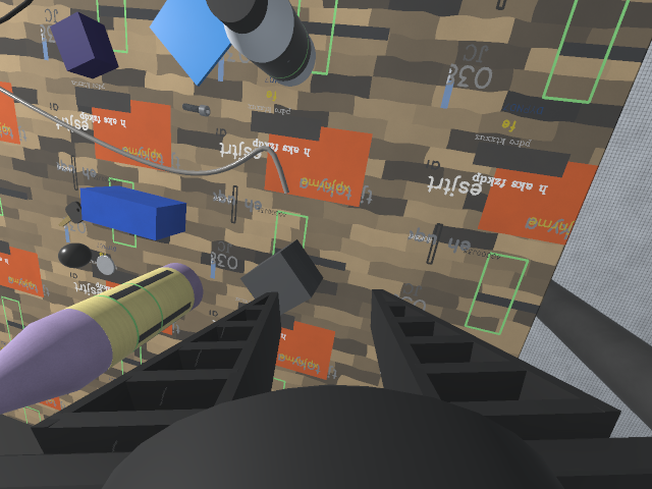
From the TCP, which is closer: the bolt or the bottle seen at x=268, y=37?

bottle

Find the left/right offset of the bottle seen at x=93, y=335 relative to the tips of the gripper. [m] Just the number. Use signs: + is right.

-0.163

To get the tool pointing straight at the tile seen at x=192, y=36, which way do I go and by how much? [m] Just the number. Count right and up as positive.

[-0.112, 0.151]

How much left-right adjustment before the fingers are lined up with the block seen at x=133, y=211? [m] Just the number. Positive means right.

-0.173

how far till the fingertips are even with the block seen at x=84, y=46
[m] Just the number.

0.191

